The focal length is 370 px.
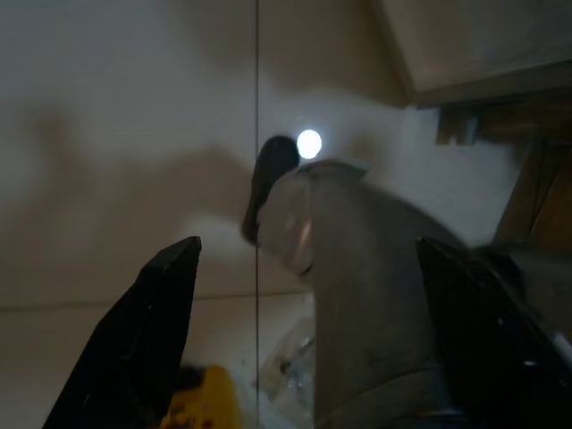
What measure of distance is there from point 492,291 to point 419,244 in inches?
1.24

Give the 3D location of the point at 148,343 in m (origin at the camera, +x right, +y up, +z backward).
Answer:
(-0.029, -0.027, -0.074)

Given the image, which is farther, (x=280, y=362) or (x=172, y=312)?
(x=280, y=362)

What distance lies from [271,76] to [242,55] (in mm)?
54

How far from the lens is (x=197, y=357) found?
631 millimetres

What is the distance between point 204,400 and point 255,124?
0.45 m

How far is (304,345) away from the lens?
0.67 m

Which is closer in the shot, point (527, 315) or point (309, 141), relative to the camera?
point (527, 315)

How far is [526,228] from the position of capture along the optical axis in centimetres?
71.6

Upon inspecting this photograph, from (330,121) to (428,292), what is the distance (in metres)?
0.54

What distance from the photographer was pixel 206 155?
0.57 meters

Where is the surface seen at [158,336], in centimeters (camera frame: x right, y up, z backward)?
(-2.8, -2.7, -7.8)

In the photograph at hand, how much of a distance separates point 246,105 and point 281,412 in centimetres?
55.5

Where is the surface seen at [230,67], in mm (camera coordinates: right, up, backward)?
(-91, 225, -565)

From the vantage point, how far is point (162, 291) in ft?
0.27

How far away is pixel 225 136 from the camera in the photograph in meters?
0.58

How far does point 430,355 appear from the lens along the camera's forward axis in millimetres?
100

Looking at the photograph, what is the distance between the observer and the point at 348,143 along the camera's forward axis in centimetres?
62.4

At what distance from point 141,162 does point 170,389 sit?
1.730 feet

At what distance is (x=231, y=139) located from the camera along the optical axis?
1.913 feet

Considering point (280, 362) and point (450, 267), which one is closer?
point (450, 267)
